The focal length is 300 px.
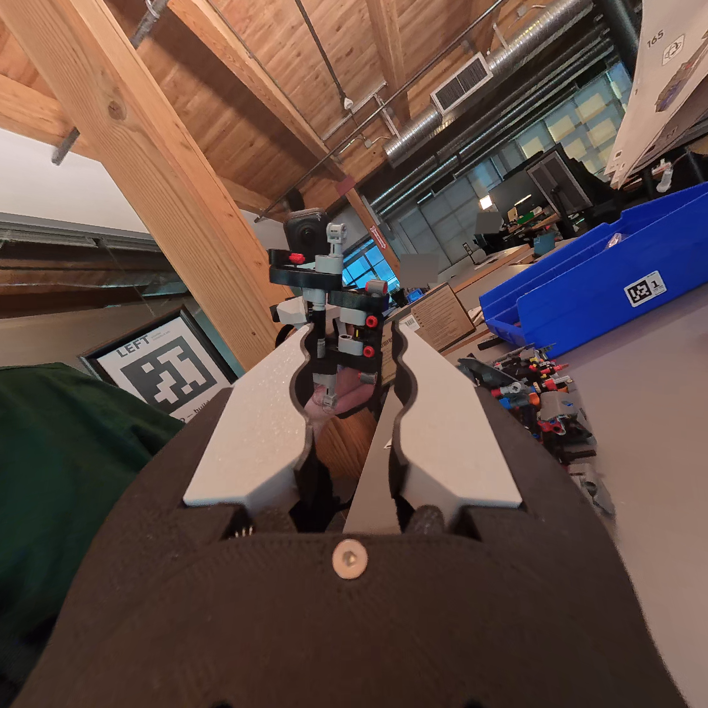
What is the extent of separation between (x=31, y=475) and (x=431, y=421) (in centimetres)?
34.2

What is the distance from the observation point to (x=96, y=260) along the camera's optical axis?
2.329 meters

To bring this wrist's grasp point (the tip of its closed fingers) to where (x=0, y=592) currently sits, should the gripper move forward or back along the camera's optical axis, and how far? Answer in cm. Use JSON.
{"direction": "forward", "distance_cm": 4.7}

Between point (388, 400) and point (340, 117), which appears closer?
point (388, 400)

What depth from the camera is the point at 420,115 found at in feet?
13.462

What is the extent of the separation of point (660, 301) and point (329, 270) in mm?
469

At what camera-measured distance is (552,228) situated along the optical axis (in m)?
4.632

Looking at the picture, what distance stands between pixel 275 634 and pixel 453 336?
772 millimetres

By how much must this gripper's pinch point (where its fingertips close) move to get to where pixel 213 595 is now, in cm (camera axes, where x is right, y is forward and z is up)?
(-2.2, -10.7, -5.2)

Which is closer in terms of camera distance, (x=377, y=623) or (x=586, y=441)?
(x=377, y=623)

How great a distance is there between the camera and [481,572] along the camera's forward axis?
4.8cm

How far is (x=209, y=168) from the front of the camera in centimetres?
81.7

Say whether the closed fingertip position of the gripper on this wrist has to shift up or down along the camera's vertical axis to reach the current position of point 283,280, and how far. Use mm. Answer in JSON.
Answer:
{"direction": "up", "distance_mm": 22}

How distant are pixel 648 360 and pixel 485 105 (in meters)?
6.363

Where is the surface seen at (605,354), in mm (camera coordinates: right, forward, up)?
(306, 361, -1)

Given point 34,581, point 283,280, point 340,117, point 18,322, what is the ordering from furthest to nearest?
point 340,117
point 18,322
point 34,581
point 283,280

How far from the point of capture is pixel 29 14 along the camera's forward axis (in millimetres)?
675

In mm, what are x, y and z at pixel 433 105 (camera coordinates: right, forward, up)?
(1079, 4015, 3357)

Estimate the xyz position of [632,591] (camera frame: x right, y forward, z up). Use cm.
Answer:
(4.7, 5.0, -4.0)

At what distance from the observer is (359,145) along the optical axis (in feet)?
16.091

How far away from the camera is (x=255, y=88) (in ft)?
8.337

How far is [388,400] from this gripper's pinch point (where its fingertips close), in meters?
0.553

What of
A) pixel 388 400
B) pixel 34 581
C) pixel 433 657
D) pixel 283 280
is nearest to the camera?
pixel 433 657

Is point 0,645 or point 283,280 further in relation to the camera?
point 0,645

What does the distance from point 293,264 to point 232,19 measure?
11.561ft

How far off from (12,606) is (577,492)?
1.106 feet

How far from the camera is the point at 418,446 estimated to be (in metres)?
0.074
